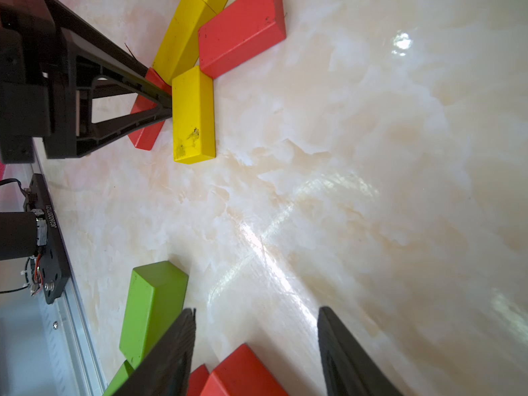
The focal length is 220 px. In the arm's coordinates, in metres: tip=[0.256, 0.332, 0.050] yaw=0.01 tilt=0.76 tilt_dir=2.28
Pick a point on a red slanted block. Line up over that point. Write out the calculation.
Red slanted block: at (239, 380)
Spot straight below the gripper: (291, 294)
Error right in the image ≈ -0.023 m
Error up in the image ≈ -0.041 m
Image right, in the arm's axes = (cos(yaw), sin(yaw)) = (cos(0.01), sin(0.01)) = (1.000, 0.010)
Image up, in the arm's axes = (-sin(yaw), cos(yaw)) = (-0.010, 1.000)
Move = error right × image right + error up × image up = -0.023 × (1.000, 0.010) + (-0.041) × (-0.010, 1.000) = (-0.023, -0.041) m
New position = tip + move = (0.256, 0.332) + (-0.023, -0.041) = (0.233, 0.291) m
Distance to move = √((-0.023)² + (-0.041)²) = 0.047 m
Lined up before the move (within 0.02 m)? 0.047 ≥ 0.02, so no
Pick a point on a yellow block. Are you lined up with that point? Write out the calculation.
Yellow block: at (193, 94)
Spot straight below the gripper: (291, 294)
Error right in the image ≈ -0.065 m
Error up in the image ≈ 0.122 m
Image right, in the arm's axes = (cos(yaw), sin(yaw)) = (cos(0.01), sin(0.01)) = (1.000, 0.010)
Image up, in the arm's axes = (-sin(yaw), cos(yaw)) = (-0.010, 1.000)
Move = error right × image right + error up × image up = -0.065 × (1.000, 0.010) + 0.122 × (-0.010, 1.000) = (-0.066, 0.121) m
New position = tip + move = (0.256, 0.332) + (-0.066, 0.121) = (0.190, 0.453) m
Distance to move = √((-0.066)² + 0.121²) = 0.138 m
Lined up (within 0.02 m)? 0.138 ≥ 0.02, so no
